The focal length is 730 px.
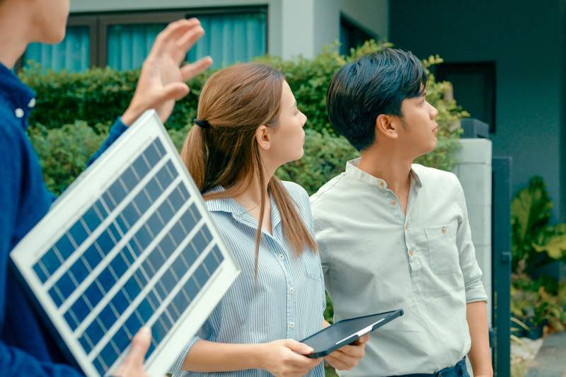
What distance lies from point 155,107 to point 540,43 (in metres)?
10.5

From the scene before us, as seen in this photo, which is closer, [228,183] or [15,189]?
[15,189]

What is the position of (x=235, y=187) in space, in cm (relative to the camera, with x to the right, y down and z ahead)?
(-14, 0, 217)

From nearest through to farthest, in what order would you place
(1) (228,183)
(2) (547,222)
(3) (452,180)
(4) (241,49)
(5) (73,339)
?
(5) (73,339) → (1) (228,183) → (3) (452,180) → (4) (241,49) → (2) (547,222)

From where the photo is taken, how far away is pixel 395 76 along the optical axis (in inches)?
97.8

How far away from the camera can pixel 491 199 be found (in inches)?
205

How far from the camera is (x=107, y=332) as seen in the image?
3.94ft

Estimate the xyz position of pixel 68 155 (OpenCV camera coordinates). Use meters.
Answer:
(-1.58, -0.24, 5.39)

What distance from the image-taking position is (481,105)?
11297mm

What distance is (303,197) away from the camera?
2.38 metres

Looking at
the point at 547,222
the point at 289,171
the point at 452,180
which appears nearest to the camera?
the point at 452,180

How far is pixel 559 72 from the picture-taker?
10789 millimetres

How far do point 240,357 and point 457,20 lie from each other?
10.2m

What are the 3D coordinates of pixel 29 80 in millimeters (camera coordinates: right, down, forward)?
(-2427, -1036, 6992)

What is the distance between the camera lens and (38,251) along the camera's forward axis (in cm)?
112

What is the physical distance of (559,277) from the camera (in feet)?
34.9

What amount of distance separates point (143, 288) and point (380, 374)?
1.29 m

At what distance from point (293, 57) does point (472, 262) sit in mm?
3627

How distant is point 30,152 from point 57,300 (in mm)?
257

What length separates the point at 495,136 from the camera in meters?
11.0

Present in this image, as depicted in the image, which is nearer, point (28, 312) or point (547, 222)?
point (28, 312)

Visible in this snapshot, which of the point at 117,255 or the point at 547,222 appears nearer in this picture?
the point at 117,255

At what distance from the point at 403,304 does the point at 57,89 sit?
537 centimetres
